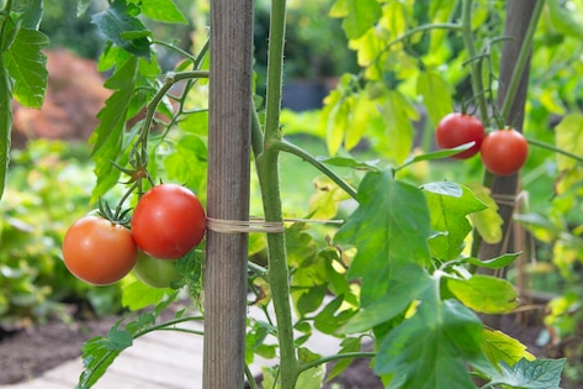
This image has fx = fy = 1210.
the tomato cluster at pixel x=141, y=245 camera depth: 100.9 centimeters
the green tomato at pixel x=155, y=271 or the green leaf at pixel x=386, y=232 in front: the green leaf
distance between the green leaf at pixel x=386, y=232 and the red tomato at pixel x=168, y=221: 19.9 centimeters
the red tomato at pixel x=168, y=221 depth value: 99.3 centimeters
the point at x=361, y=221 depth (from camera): 90.7 centimeters
